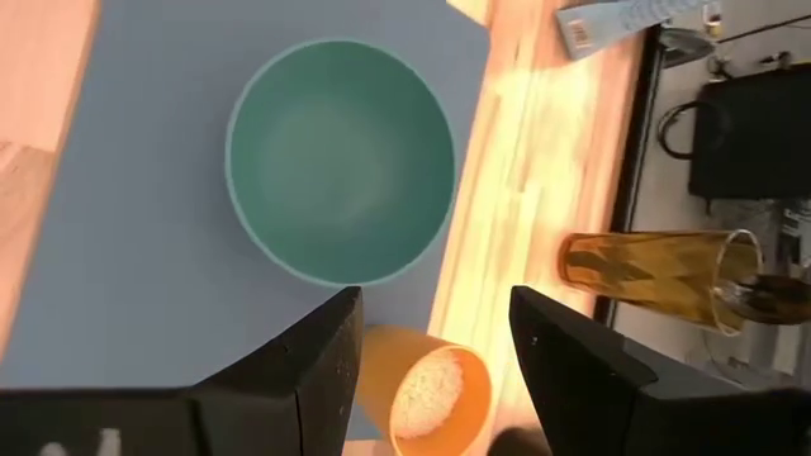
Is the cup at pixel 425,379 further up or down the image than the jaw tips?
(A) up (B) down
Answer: B
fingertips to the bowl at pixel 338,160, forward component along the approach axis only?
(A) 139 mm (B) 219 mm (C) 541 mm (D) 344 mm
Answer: B
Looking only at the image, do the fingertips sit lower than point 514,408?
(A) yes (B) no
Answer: B
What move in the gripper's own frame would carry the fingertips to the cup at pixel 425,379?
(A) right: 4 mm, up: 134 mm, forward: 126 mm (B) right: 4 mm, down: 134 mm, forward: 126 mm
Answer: B
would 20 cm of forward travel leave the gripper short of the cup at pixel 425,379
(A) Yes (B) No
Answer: B
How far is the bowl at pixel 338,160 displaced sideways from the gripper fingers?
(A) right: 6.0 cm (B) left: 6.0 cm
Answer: B
